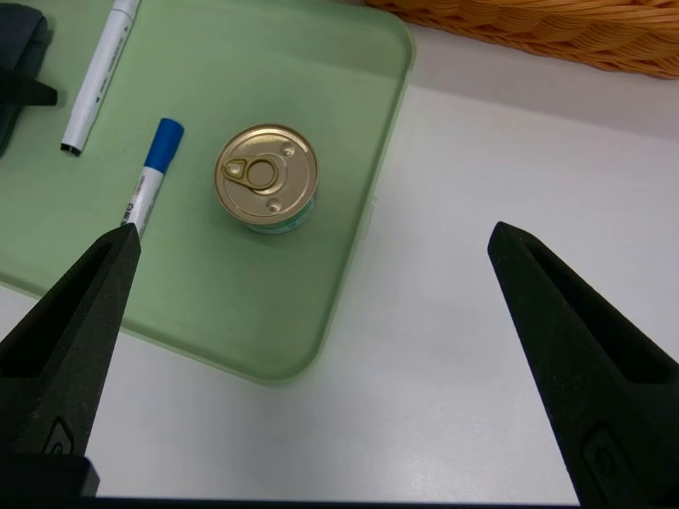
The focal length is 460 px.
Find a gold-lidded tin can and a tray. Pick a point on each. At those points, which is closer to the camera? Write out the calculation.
Gold-lidded tin can: at (264, 175), depth: about 28.8 cm
Tray: at (236, 64), depth: about 34.4 cm
Depths: 28.8 < 34.4
Answer: gold-lidded tin can
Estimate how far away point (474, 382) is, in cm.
28.0
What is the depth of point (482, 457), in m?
0.272
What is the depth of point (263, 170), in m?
0.288
